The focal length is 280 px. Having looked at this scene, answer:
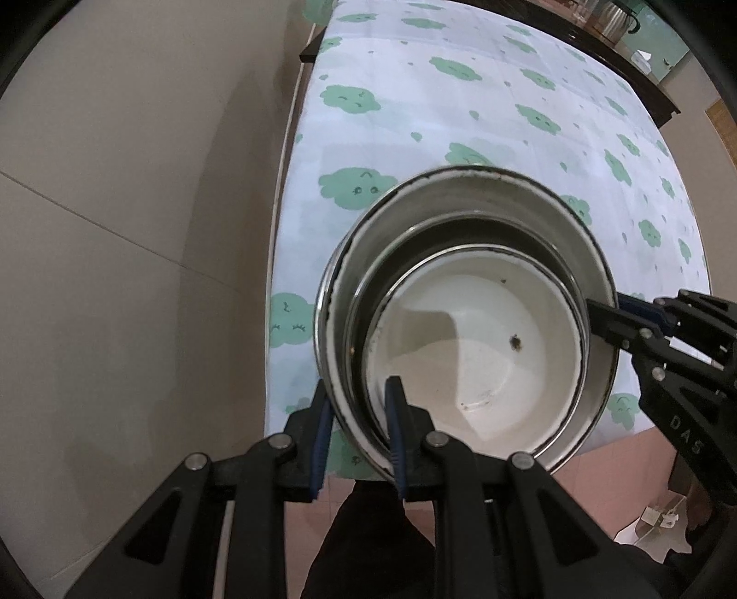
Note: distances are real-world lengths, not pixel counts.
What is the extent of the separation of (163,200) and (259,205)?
0.44m

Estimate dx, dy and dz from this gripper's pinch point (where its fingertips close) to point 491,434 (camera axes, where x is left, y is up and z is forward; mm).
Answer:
(-73, -31, 3)

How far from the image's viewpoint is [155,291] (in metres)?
0.34

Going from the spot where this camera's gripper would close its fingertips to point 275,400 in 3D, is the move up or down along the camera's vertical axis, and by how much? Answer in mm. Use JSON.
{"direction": "down", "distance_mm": 32}

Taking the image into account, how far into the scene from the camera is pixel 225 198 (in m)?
0.54

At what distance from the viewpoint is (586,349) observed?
11.7cm

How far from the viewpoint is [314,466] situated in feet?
0.24

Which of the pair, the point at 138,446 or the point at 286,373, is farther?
the point at 138,446

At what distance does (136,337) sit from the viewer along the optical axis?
0.30 meters

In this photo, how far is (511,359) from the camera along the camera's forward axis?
0.476 feet

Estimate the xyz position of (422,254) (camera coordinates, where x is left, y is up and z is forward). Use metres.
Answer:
(-0.028, 0.027, 0.121)

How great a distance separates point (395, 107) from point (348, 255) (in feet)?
0.77

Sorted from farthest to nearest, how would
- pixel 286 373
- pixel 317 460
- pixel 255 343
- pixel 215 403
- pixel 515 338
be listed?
pixel 255 343 > pixel 215 403 > pixel 286 373 > pixel 515 338 > pixel 317 460

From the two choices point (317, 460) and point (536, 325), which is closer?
point (317, 460)

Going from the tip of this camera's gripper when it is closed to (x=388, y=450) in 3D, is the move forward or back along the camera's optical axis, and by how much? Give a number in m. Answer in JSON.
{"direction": "back", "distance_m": 0.018}

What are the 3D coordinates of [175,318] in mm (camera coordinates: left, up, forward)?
(313, -6, 402)

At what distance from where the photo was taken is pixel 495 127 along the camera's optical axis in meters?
0.23

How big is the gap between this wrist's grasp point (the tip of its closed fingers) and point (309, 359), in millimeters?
88

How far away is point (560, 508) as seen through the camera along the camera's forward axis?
0.147 ft

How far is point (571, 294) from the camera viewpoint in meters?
0.12

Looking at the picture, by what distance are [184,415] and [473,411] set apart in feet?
1.58

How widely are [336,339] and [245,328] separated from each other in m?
0.66

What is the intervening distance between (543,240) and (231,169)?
660 millimetres

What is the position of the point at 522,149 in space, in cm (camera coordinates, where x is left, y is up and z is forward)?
(-17.7, 18.2, 23.1)

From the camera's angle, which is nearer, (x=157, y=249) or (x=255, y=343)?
(x=157, y=249)

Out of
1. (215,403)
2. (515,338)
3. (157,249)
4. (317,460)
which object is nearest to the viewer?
(317,460)

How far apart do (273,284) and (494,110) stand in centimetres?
31.2
